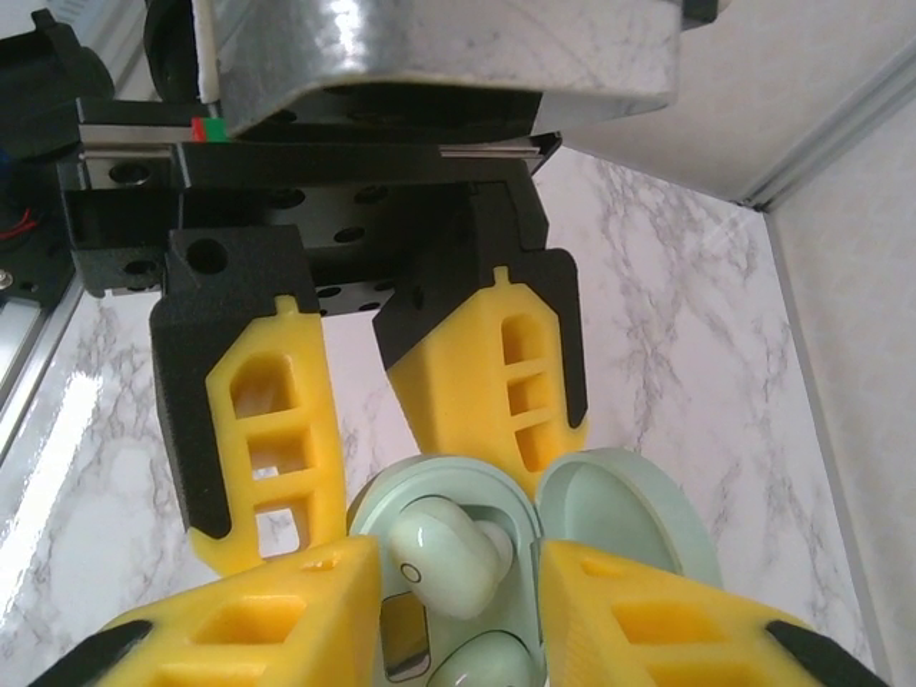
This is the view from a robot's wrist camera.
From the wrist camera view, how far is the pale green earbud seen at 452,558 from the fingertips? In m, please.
Roughly 0.002 m.
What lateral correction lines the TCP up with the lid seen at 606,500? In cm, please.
From here, 2.6 cm to the right.
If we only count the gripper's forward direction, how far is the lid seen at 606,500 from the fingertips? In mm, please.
Around 10 mm forward.
